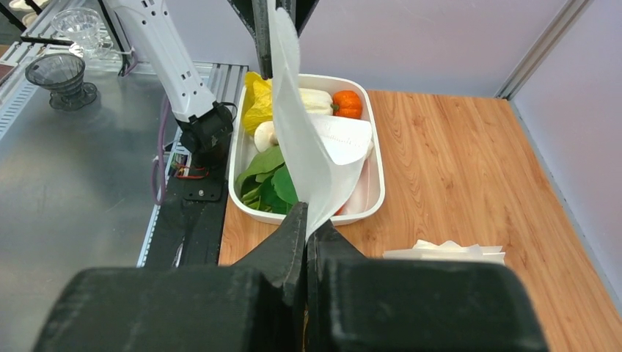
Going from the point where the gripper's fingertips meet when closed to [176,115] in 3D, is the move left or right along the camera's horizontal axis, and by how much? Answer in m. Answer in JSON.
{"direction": "left", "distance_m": 0.210}

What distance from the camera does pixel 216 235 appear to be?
564 millimetres

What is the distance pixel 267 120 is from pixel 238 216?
203 millimetres

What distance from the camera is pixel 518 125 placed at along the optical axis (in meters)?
0.803

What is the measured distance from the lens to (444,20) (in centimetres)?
72.4

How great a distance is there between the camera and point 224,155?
24.99 inches

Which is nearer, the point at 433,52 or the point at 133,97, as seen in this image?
the point at 133,97

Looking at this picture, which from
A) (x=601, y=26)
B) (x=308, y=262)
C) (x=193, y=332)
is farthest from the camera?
(x=601, y=26)

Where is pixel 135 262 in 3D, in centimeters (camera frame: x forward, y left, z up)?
(52.4, 28.9, -14.7)

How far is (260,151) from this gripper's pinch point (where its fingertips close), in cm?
50.4

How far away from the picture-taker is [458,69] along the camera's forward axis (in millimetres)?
829

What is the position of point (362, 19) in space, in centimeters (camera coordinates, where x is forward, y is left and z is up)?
(72.2, -12.6, 35.7)

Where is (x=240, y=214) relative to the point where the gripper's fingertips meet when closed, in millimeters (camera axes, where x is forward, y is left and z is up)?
(445, 122, -58)

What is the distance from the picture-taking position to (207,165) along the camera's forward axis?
24.53 inches

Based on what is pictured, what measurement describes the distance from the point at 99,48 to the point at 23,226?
1.600ft

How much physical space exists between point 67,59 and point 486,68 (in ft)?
3.292

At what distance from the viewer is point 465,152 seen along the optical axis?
28.89 inches

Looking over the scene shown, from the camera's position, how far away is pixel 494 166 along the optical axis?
71.9cm

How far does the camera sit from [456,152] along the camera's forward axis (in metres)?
0.729

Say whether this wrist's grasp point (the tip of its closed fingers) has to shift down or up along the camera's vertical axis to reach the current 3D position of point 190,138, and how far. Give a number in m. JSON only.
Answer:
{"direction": "up", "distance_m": 0.079}

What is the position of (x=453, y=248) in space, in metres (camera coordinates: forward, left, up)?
(0.445, -0.207, -0.105)

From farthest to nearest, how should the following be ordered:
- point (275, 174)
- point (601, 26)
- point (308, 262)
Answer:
point (601, 26), point (275, 174), point (308, 262)

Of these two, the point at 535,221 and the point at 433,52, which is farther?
the point at 433,52

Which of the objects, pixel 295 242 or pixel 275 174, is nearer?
pixel 295 242

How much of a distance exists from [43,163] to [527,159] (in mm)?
1047

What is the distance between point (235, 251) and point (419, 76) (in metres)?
0.658

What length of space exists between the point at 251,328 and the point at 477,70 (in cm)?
96.7
